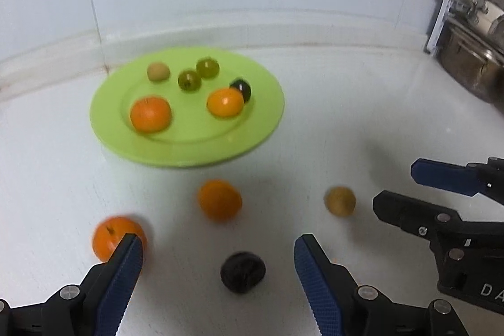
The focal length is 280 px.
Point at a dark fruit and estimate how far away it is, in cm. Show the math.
Pixel: (242, 271)
Endpoints: (225, 287), (258, 255)
Apparent size = √((258 - 225)² + (287 - 255)²) = 46 px
Real size ≈ 3.0 cm
Distance = focal length × real size / apparent size = 280 × 3.0 / 46 = 18.3 cm
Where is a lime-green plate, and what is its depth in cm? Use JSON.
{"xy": [258, 136], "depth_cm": 25.8}
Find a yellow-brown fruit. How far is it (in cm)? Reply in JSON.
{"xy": [339, 201], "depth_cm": 21.0}
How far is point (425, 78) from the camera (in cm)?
40.9
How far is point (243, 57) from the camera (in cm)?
35.0
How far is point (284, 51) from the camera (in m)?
0.416
